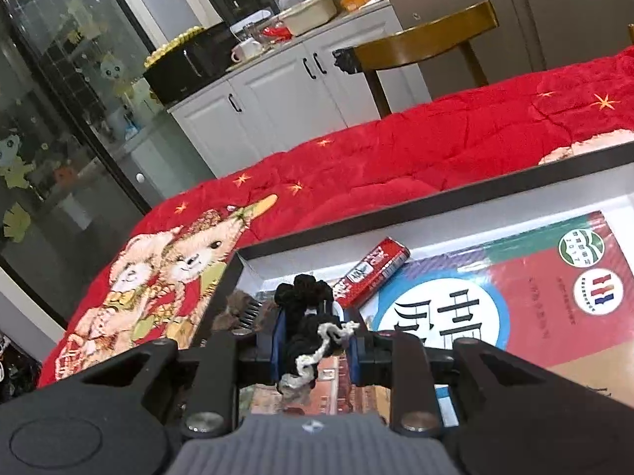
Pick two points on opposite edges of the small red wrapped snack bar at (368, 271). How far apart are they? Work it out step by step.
True size ≈ 2.2 cm
Edge pixels: (359, 261), (381, 285)
Size in pixels = √((381 - 359)² + (285 - 261)²) = 33 px
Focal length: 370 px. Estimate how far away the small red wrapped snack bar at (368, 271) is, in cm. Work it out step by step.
Distance = focal length · true size / size in pixels = 370 · 2.2 / 33 = 24.7 cm
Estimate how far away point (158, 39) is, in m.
1.98
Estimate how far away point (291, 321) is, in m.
0.13
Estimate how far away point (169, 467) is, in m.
0.04
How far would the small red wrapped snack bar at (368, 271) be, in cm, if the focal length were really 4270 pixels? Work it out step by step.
Distance = focal length · true size / size in pixels = 4270 · 2.2 / 33 = 284.7 cm
